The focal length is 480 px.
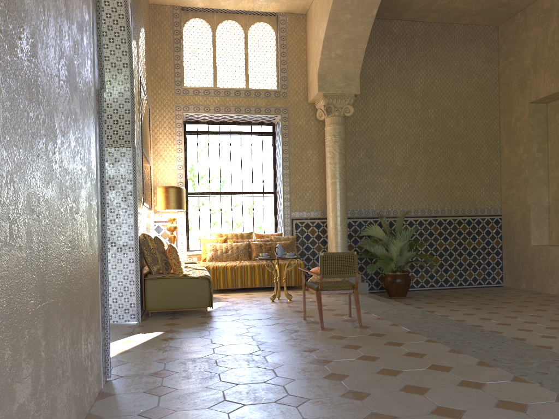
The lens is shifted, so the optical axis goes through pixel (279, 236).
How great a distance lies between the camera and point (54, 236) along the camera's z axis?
3.27 meters

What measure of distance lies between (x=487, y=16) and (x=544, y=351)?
467 inches

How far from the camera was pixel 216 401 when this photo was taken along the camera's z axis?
443 centimetres

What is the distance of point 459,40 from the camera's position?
1522 centimetres

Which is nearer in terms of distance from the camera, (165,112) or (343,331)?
(343,331)

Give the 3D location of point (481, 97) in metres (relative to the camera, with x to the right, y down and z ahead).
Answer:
(6.41, -4.43, 15.37)

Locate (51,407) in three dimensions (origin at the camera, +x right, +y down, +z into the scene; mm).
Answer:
(-1465, 1095, 3099)

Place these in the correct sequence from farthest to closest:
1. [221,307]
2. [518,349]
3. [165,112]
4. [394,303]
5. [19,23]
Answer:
[165,112]
[394,303]
[221,307]
[518,349]
[19,23]

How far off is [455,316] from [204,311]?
5367 millimetres

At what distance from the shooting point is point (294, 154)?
14.2 m

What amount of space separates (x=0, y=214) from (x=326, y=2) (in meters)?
11.8

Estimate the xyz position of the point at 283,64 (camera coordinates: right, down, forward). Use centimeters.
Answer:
(12, -505, 1416)

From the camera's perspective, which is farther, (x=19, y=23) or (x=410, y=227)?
(x=410, y=227)

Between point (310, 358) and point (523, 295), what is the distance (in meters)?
9.91

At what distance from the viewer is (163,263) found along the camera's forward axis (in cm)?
922

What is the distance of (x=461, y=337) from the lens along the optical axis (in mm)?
6836

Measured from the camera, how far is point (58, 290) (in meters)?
3.34

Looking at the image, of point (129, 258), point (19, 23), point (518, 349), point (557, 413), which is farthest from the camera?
point (129, 258)

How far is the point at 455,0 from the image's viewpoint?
13.7m

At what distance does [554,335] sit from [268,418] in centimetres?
656

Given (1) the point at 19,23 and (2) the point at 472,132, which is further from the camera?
(2) the point at 472,132

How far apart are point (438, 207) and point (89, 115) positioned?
1252 centimetres

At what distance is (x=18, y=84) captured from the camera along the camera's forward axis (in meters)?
2.63
